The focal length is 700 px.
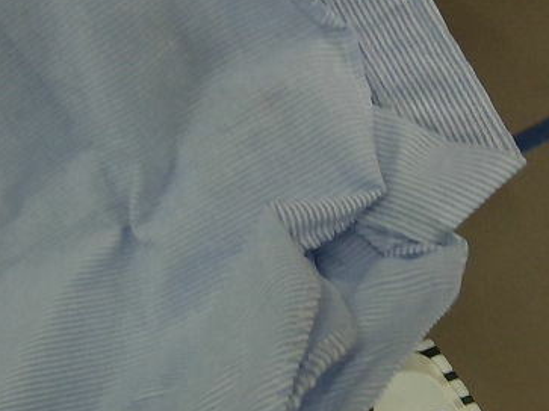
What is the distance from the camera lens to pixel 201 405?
0.221 metres

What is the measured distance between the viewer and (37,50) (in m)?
0.297

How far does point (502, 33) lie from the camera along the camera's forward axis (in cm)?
29.1

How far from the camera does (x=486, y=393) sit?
0.386m

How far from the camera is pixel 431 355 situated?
37.5 centimetres

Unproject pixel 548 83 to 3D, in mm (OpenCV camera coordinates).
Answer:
(115, -51, 300)

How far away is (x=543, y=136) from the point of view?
0.312 meters

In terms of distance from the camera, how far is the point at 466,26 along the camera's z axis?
290 mm

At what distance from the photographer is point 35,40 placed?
29.6 cm

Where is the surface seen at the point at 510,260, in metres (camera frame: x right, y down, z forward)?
(0.114, 0.027, 0.345)

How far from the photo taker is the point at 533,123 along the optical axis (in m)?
0.310
